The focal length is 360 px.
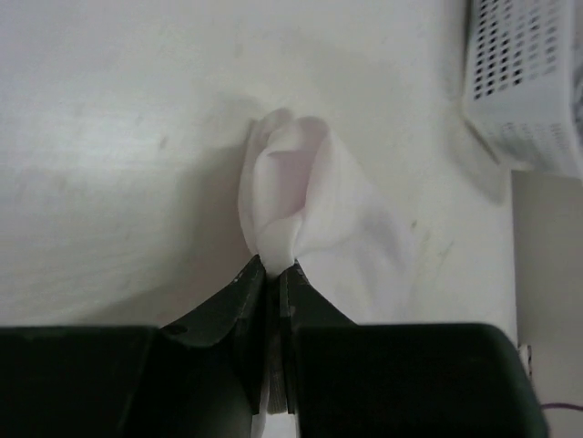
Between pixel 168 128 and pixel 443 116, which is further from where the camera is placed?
pixel 443 116

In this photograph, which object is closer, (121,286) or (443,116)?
(121,286)

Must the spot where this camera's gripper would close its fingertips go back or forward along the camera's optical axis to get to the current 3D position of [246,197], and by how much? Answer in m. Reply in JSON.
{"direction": "forward", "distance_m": 0.018}

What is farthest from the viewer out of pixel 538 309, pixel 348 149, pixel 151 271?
pixel 538 309

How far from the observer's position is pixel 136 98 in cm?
14.4

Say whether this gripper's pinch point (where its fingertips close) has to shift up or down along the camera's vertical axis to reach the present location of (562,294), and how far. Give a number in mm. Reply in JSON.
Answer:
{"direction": "down", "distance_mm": 104}

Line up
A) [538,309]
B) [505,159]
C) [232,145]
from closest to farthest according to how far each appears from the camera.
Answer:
[232,145], [505,159], [538,309]

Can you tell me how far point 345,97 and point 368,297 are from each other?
5.64 inches

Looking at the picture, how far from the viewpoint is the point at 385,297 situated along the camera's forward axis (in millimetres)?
277

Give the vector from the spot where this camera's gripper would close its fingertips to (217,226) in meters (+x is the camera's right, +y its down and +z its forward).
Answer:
(-0.028, -0.015, 0.023)

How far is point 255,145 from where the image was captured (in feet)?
0.606

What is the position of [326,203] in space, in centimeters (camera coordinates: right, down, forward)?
(2.0, -1.0, 17.2)

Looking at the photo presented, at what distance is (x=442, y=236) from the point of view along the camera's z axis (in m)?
0.375

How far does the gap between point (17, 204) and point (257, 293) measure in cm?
8.6

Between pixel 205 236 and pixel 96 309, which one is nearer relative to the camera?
pixel 96 309

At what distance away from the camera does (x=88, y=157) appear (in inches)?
5.17

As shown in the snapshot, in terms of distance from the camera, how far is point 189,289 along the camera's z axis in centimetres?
16.1

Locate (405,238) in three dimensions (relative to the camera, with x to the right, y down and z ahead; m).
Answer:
(0.101, 0.012, 0.295)

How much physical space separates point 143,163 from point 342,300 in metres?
0.149

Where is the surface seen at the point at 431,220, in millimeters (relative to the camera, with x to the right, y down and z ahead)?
(146, -4, 354)

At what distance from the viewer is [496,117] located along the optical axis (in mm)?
390

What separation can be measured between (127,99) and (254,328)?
0.113 m

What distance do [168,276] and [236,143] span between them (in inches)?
2.90

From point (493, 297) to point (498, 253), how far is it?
2.75 inches

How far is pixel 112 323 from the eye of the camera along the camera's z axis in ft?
0.450

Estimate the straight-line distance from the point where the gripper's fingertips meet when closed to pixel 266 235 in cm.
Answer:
1.6

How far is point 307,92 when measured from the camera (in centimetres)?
22.0
